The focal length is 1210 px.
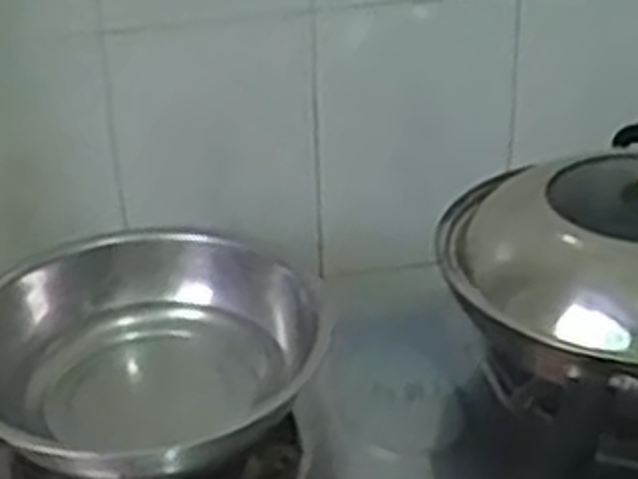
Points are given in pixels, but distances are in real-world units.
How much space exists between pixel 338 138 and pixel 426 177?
15.5 cm

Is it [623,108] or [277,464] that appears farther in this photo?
[623,108]

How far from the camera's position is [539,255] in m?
0.97

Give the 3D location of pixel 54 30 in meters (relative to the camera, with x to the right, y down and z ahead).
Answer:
(-0.248, -0.196, 1.115)

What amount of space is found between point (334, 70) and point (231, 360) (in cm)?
42.4

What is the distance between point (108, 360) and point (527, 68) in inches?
23.71

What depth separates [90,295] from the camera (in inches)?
39.42

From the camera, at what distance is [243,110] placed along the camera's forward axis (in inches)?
46.73

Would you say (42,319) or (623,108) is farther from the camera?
(623,108)

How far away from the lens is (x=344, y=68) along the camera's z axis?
132.6cm

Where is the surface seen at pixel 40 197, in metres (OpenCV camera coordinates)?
(-0.288, -0.043, 1.232)

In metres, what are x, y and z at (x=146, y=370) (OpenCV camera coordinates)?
(-0.148, 0.112, 1.026)

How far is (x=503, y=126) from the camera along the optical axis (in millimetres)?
1465

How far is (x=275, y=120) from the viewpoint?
1199 millimetres

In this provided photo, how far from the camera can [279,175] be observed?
1.24 metres

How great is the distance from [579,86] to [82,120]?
57.8 cm

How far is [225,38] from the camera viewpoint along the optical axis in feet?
3.69

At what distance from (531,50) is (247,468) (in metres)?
0.60

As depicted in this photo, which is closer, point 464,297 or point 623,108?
point 464,297

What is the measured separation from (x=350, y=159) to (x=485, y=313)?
57.8 centimetres

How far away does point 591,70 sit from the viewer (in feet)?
4.53
